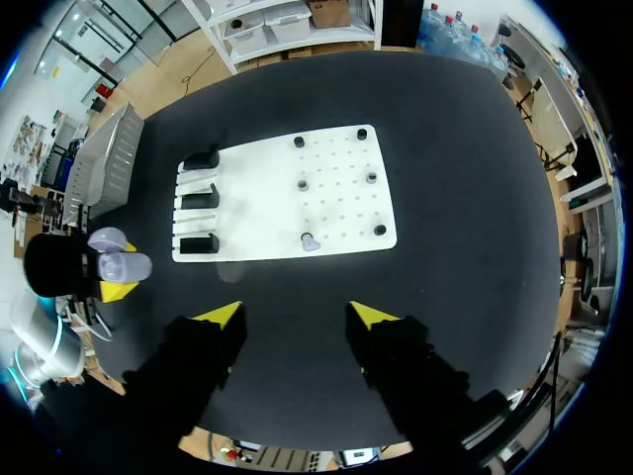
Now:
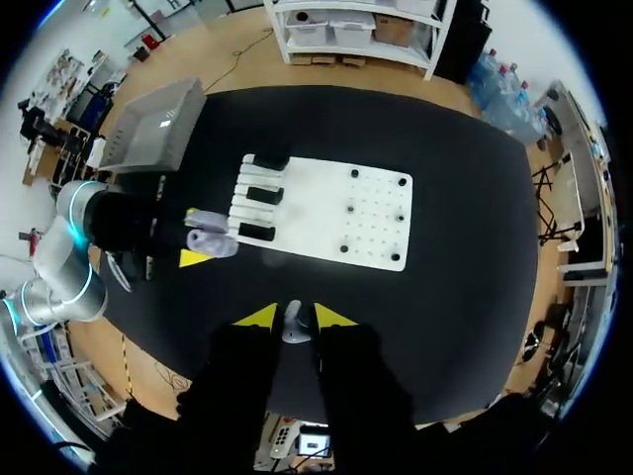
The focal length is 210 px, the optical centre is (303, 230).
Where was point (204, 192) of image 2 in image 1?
[150, 217]
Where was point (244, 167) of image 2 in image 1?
[181, 177]
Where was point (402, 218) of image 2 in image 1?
[374, 177]
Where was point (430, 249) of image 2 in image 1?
[425, 208]
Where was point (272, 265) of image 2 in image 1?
[231, 281]
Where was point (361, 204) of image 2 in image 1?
[317, 175]
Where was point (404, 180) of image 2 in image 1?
[363, 131]
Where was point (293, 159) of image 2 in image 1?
[225, 150]
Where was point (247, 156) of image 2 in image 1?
[181, 165]
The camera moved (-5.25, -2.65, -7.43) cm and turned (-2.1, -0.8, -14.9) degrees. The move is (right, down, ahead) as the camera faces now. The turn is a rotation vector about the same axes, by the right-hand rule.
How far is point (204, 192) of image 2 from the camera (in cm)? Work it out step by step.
In image 1: (150, 217)
Lens distortion: too large to triangulate
Depth by eye ~ 36.7 cm
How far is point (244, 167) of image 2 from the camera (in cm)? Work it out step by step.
In image 1: (181, 177)
Lens distortion: too large to triangulate
Depth by eye ~ 35.0 cm
